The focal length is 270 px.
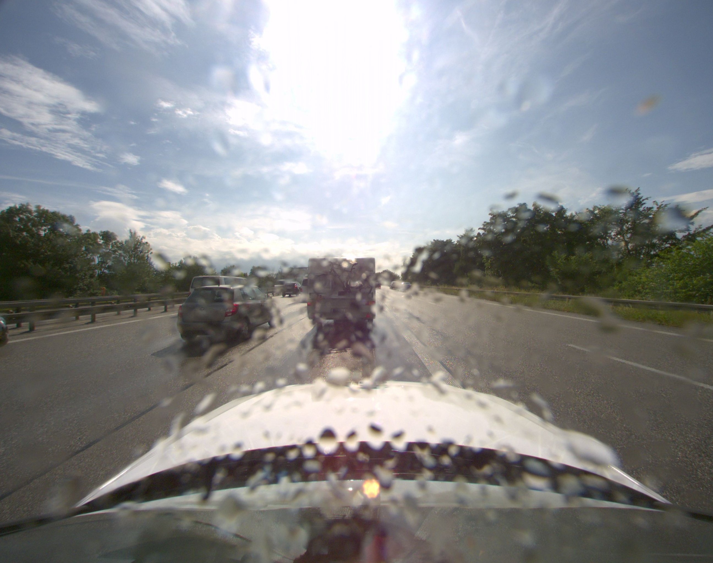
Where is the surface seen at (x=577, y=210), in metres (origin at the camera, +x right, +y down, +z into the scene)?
(21.17, -6.74, 26.18)

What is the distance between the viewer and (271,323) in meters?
9.25

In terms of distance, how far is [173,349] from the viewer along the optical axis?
20.6ft

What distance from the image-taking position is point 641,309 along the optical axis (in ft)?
33.2

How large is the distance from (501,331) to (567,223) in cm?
2352

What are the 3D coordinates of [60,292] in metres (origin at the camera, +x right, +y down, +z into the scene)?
(-33.98, 1.35, 30.16)

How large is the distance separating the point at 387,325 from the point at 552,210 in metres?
23.4

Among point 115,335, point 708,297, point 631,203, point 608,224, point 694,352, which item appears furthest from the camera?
point 608,224

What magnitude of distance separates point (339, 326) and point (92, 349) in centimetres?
608

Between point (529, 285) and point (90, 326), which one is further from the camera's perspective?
point (529, 285)

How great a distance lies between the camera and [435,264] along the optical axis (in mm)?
50672

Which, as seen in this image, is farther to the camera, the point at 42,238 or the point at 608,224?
the point at 42,238

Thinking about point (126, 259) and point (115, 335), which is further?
point (126, 259)

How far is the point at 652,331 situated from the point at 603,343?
10.2ft

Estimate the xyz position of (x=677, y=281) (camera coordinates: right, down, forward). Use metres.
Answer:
(12.74, 0.07, 10.77)

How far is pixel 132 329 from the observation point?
915 cm

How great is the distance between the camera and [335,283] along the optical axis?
8.14 metres

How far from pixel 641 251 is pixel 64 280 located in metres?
59.4

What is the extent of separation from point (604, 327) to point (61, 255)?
1858 inches

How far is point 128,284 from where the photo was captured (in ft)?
138

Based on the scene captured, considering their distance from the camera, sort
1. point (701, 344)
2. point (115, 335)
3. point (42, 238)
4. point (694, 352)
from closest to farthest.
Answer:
point (694, 352) → point (701, 344) → point (115, 335) → point (42, 238)

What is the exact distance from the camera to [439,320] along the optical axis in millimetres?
10291

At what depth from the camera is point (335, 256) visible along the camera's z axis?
29.8ft
